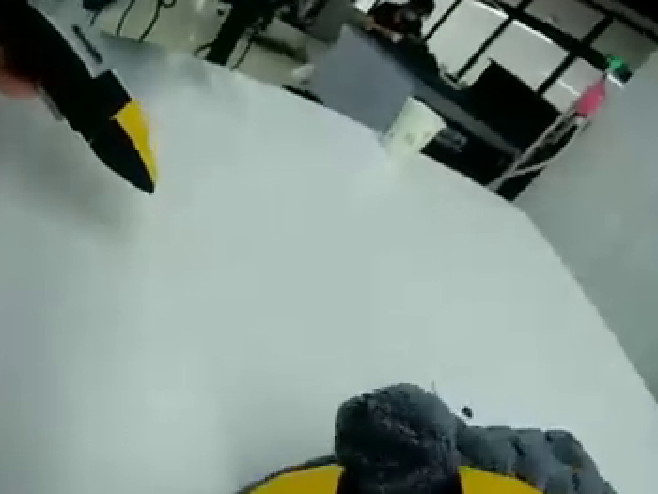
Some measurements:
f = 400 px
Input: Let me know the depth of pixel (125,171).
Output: 19.4 cm.
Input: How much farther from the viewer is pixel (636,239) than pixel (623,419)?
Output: 143.9 cm.
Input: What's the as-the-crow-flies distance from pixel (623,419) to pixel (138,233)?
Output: 59.0 cm.
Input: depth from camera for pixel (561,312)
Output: 52.8 cm.
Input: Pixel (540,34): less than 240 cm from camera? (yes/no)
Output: No.
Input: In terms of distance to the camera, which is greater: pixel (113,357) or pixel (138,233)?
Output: Pixel (138,233).
